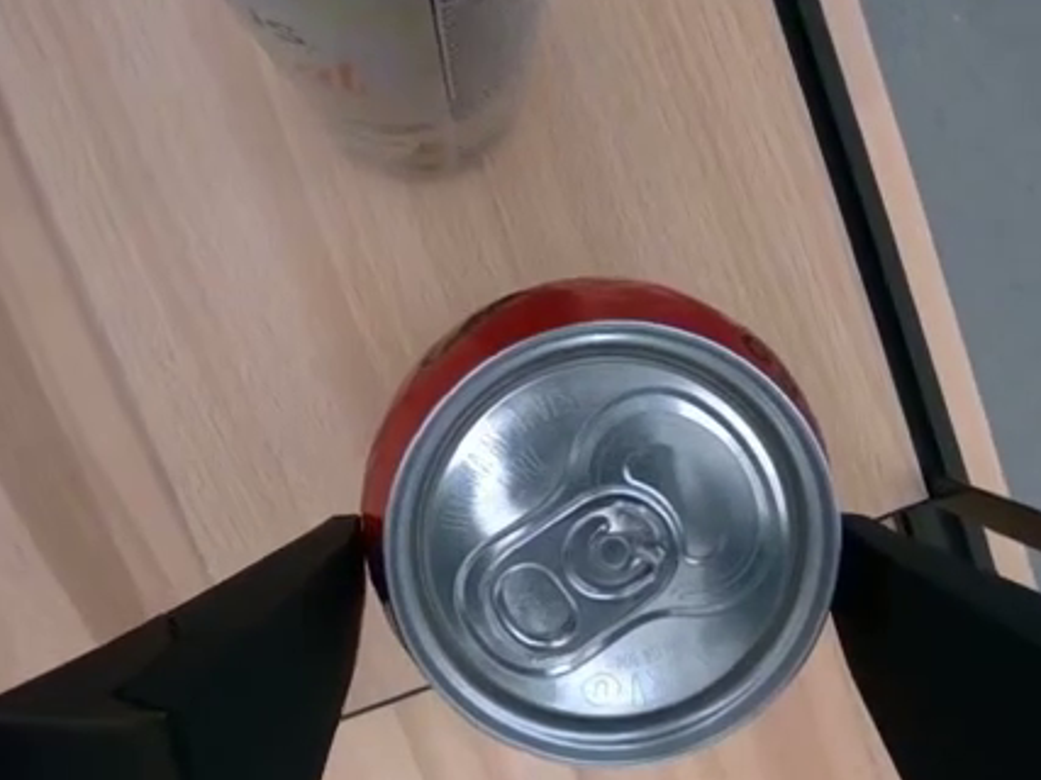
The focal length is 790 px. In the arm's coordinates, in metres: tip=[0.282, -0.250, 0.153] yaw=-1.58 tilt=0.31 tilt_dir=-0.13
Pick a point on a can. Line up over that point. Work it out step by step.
Can: pixel (603, 513)
Where the gripper would land: (609, 544)
Error right in the picture ≈ -0.003 m
Error up in the picture ≈ 0.007 m
Picture right, in the arm's axes = (cos(yaw), sin(yaw)) = (cos(-1.58), sin(-1.58)) = (-0.009, -1.000)
Picture up, in the arm's axes = (-sin(yaw), cos(yaw)) = (1.000, -0.009)
Move = error right × picture right + error up × picture up = -0.003 × (-0.009, -1.000) + 0.007 × (1.000, -0.009) = (0.007, 0.003) m
Target = tip + move = (0.282, -0.250) + (0.007, 0.003) = (0.289, -0.247) m
Distance to move = √(0.007² + 0.003²) = 0.008 m
Lined up before moving (within 0.02 m)? 0.008 < 0.02, so yes
